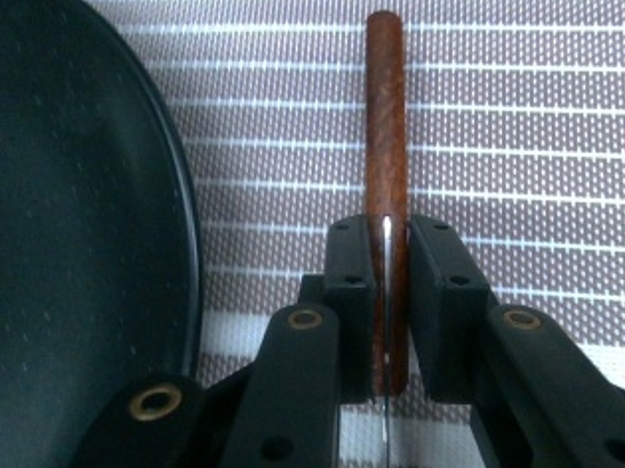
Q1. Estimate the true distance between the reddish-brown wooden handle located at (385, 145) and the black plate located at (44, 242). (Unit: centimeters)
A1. 9.9 centimeters

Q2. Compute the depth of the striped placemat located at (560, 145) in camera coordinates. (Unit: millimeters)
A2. 112 millimeters

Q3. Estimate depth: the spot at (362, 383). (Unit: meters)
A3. 0.079 meters

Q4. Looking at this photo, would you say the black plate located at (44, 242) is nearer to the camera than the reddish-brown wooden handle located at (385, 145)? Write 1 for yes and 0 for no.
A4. 0

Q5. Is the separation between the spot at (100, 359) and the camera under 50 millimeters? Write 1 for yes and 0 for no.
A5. 0

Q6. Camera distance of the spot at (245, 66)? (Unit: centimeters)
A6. 13.4 centimeters

